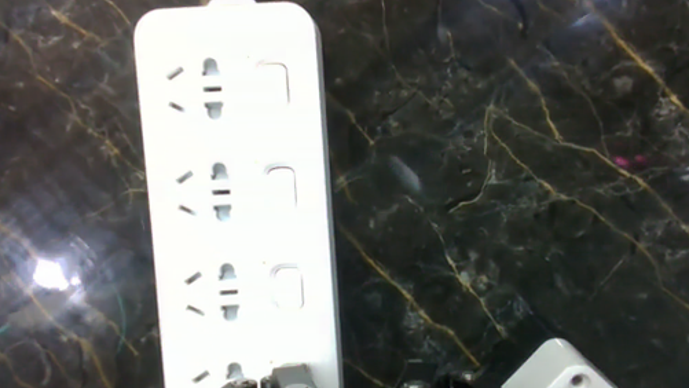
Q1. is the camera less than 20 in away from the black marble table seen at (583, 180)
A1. yes

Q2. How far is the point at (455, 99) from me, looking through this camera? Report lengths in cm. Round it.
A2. Roughly 27 cm.

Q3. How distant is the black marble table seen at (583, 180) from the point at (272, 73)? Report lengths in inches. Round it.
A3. About 6 in apart.

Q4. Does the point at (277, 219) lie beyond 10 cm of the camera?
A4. yes

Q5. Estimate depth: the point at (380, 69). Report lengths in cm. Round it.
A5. About 27 cm from the camera.

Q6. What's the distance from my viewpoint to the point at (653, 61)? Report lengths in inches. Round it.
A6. Approximately 10 in.

